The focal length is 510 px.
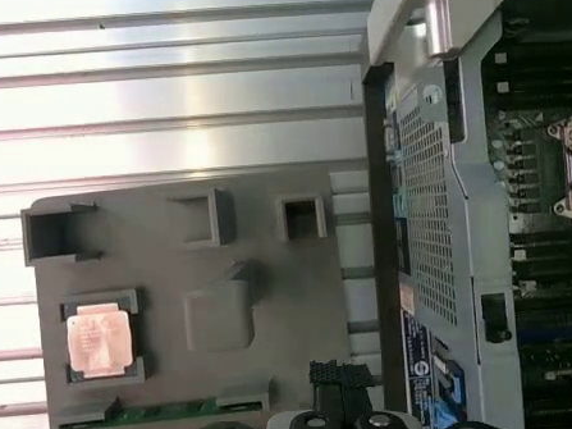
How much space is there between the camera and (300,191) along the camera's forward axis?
0.365m

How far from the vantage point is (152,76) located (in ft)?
1.227

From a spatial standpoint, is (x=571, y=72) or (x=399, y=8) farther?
(x=571, y=72)

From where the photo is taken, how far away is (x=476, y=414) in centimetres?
20.8

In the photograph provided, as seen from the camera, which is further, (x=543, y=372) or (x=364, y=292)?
(x=364, y=292)

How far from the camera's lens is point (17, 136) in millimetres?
377

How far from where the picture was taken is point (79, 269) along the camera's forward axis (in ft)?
1.209

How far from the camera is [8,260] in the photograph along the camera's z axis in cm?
37.7

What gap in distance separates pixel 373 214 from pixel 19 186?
10.16 inches

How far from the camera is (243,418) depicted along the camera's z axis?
1.156 ft

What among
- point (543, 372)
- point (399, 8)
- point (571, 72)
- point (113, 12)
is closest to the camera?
point (399, 8)

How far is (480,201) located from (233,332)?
0.393 feet

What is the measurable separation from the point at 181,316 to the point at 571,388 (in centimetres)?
27.9

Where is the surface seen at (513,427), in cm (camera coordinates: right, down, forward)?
(9.1, 8.5, 20.1)

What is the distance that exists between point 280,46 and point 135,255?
185 millimetres

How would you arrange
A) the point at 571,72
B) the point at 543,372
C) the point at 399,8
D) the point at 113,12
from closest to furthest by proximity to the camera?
the point at 399,8 < the point at 543,372 < the point at 571,72 < the point at 113,12

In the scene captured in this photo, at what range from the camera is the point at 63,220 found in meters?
0.368

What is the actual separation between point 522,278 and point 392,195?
0.355ft

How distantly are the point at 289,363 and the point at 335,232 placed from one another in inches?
3.89

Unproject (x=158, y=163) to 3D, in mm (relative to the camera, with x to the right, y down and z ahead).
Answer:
(-93, -38, 374)

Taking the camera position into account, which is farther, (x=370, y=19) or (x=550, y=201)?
(x=550, y=201)

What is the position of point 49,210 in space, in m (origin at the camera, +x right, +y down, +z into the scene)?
(-0.153, -0.003, 0.334)

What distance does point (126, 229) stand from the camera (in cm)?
36.8
